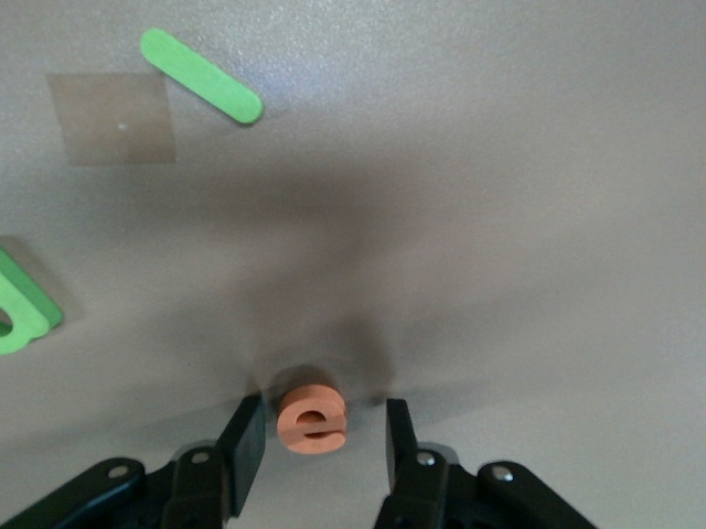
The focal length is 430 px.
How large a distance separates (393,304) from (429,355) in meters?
0.025

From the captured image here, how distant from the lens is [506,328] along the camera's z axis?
0.510 ft

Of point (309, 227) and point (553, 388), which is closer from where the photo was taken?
point (309, 227)

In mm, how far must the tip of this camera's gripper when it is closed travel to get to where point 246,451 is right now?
38

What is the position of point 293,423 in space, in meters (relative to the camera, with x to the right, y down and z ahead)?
(-0.022, 0.056, 0.150)

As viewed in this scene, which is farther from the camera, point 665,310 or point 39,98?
point 665,310

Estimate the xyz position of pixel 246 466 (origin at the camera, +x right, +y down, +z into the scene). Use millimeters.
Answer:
(-35, 64, 135)

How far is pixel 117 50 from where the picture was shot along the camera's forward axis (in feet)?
0.366

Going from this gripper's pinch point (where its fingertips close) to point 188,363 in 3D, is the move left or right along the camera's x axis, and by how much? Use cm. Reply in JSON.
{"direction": "left", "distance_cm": 4.7}

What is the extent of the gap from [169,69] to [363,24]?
2.08 inches

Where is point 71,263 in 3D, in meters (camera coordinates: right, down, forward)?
(-0.087, -0.001, 0.130)

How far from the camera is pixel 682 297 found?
0.521 ft

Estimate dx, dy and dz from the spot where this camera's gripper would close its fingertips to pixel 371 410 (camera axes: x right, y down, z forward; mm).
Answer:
(17, -5, -2)

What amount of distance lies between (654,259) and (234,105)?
0.151 meters

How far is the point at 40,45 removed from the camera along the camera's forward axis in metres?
0.109

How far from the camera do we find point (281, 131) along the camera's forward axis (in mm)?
123

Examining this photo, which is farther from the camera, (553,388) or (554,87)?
(553,388)

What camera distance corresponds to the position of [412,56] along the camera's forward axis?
12.0cm

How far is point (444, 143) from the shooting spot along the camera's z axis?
0.426 ft

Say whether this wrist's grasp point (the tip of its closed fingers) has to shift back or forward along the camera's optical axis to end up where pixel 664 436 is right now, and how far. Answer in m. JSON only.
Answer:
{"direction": "forward", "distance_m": 0.020}

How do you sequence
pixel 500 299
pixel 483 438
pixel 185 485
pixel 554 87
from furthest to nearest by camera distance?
pixel 483 438 > pixel 500 299 > pixel 554 87 > pixel 185 485

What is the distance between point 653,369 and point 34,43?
23.3 cm

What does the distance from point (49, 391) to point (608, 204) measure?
7.87 inches

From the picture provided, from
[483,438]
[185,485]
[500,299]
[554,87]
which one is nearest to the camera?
[185,485]

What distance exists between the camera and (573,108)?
0.130m

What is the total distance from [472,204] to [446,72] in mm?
41

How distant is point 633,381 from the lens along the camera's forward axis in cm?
17.1
